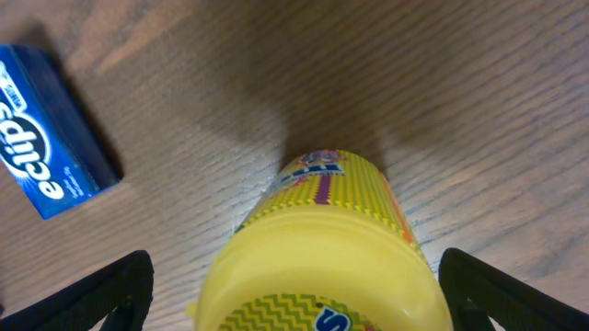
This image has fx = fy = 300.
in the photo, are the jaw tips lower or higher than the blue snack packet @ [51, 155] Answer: Lower.
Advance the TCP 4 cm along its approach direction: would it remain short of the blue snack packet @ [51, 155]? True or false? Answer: True.
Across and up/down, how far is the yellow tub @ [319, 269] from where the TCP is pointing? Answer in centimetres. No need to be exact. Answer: 1 to the right, 3 up
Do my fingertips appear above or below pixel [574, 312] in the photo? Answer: Above.
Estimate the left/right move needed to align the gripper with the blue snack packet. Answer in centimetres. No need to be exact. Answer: 11 to the left
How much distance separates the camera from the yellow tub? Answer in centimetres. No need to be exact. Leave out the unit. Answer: 5
